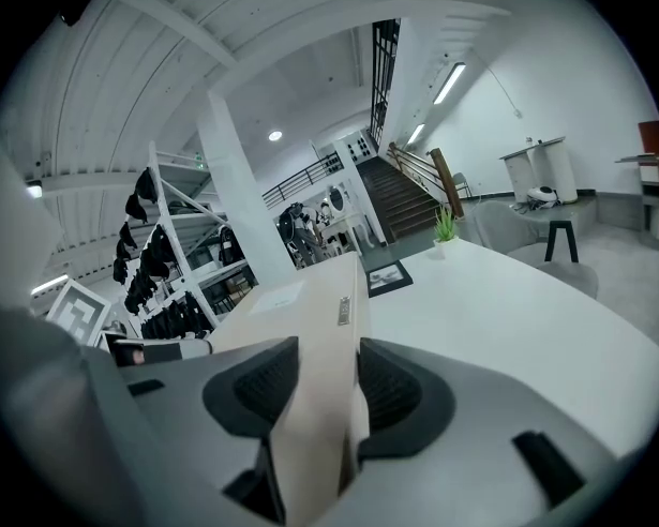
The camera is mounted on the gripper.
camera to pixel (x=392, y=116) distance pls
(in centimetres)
288.2cm or so.
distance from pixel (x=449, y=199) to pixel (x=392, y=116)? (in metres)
Looks like 2.491m.
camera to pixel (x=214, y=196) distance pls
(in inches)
I'd estimate 216.1in.
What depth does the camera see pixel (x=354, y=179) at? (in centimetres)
About 271.9cm.
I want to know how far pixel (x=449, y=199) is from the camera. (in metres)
It's about 2.391m away.
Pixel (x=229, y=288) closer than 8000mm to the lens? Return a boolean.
True
